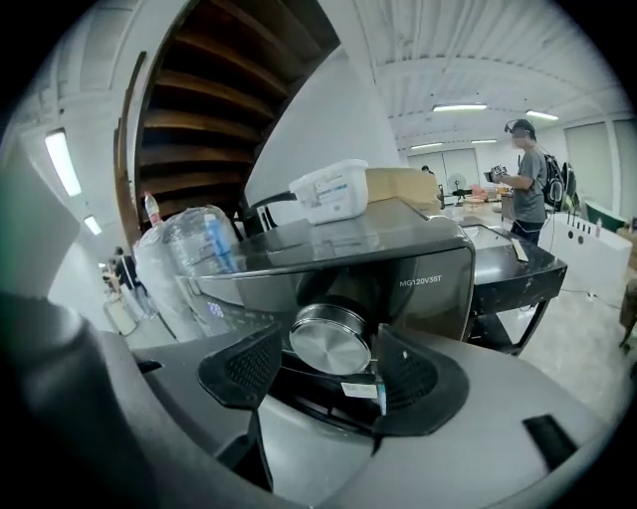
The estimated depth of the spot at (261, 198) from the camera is 167.0 centimeters.
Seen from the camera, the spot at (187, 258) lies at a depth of 55.8 centimeters.
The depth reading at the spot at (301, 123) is 119.7 centimeters.
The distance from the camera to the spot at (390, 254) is 8.2 centimeters.
